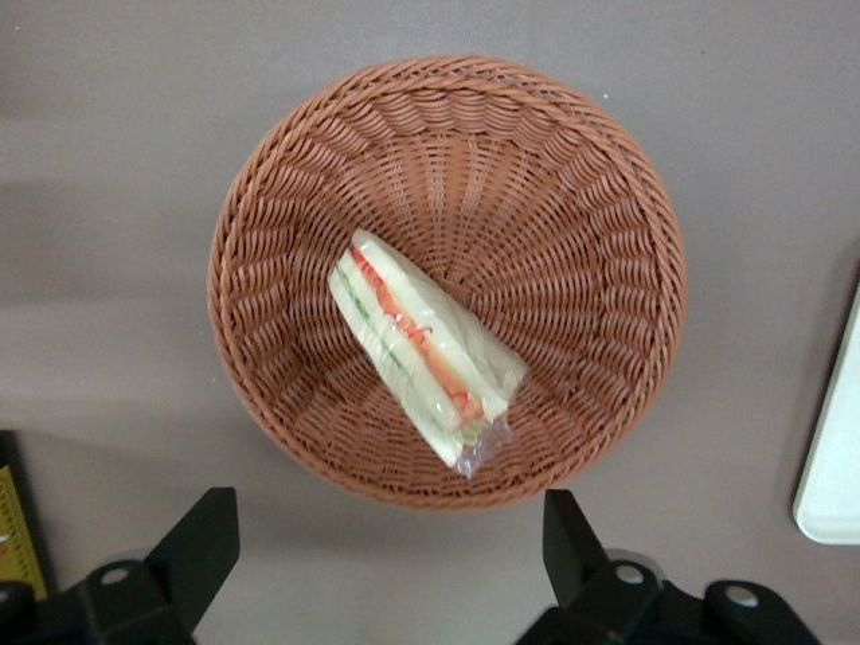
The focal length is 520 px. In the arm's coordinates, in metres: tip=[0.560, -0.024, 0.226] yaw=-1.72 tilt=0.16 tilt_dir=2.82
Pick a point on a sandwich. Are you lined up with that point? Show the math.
Sandwich: at (422, 348)
Going straight down, the gripper lands at: (416, 350)
Error right in the image ≈ 0.003 m
Error up in the image ≈ 0.000 m
Image right, in the arm's axes = (cos(yaw), sin(yaw)) = (cos(-1.72), sin(-1.72)) = (-0.149, -0.989)
Image up, in the arm's axes = (-sin(yaw), cos(yaw)) = (0.989, -0.149)
Move = error right · image right + error up · image up = 0.003 · (-0.149, -0.989) + 0.000 · (0.989, -0.149) = (0.000, -0.003) m
Goal = tip + move = (0.560, -0.024) + (0.000, -0.003) = (0.560, -0.027) m
Length of the move = √(0.000² + (-0.003)²) = 0.003 m
Lined up (within 0.02 m)? 0.003 < 0.02, so yes
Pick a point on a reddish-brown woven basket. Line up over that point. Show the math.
Reddish-brown woven basket: at (268, 202)
Going straight down, the gripper lands at: (416, 350)
Error right in the image ≈ -0.090 m
Error up in the image ≈ 0.075 m
Image right, in the arm's axes = (cos(yaw), sin(yaw)) = (cos(-1.72), sin(-1.72)) = (-0.149, -0.989)
Image up, in the arm's axes = (-sin(yaw), cos(yaw)) = (0.989, -0.149)
Move = error right · image right + error up · image up = -0.090 · (-0.149, -0.989) + 0.075 · (0.989, -0.149) = (0.088, 0.078) m
Goal = tip + move = (0.560, -0.024) + (0.088, 0.078) = (0.648, 0.054) m
Length of the move = √(0.088² + 0.078²) = 0.118 m
Lined up before moving (within 0.02 m)? 0.118 ≥ 0.02, so no
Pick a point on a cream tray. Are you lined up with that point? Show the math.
Cream tray: at (832, 469)
Going straight down, the gripper lands at: (416, 350)
Error right in the image ≈ 0.327 m
Error up in the image ≈ -0.143 m
Image right, in the arm's axes = (cos(yaw), sin(yaw)) = (cos(-1.72), sin(-1.72)) = (-0.149, -0.989)
Image up, in the arm's axes = (-sin(yaw), cos(yaw)) = (0.989, -0.149)
Move = error right · image right + error up · image up = 0.327 · (-0.149, -0.989) + (-0.143) · (0.989, -0.149) = (-0.190, -0.302) m
Goal = tip + move = (0.560, -0.024) + (-0.190, -0.302) = (0.370, -0.326) m
Length of the move = √((-0.190)² + (-0.302)²) = 0.357 m
Lined up (within 0.02 m)? 0.357 ≥ 0.02, so no
